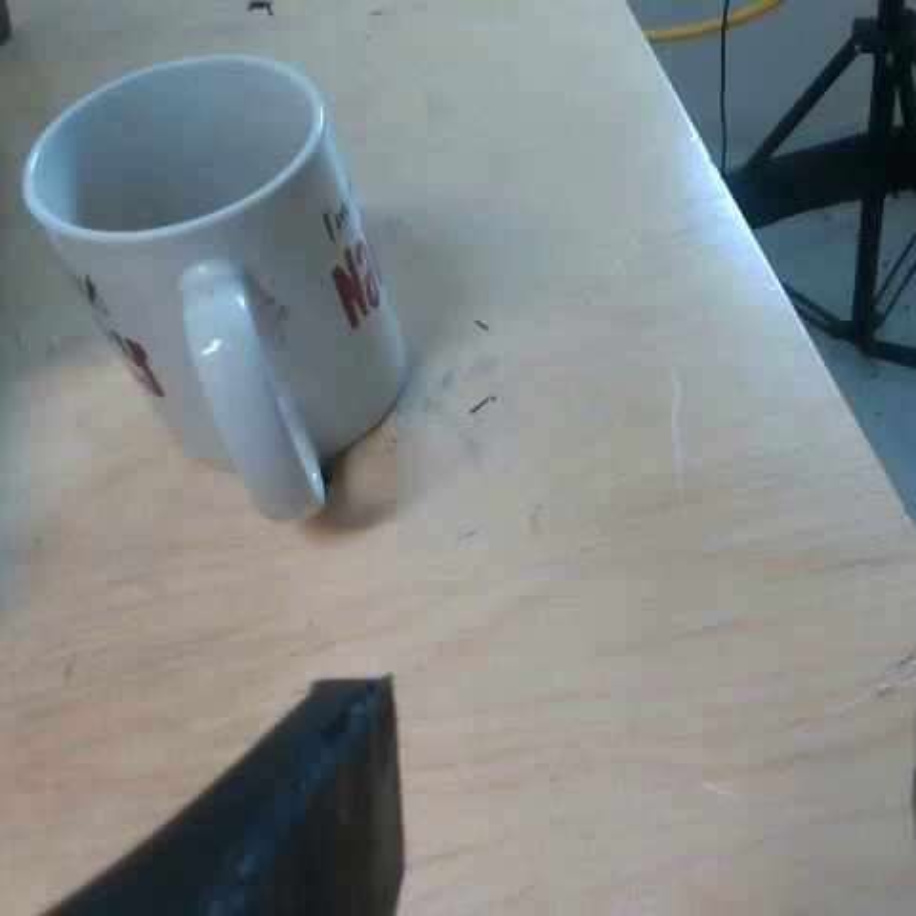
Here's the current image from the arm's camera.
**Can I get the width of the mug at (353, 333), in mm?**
The estimated width of the mug at (353, 333) is 77 mm.

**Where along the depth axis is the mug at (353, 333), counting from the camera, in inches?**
The mug at (353, 333) has a depth from the camera of 13.5 in.

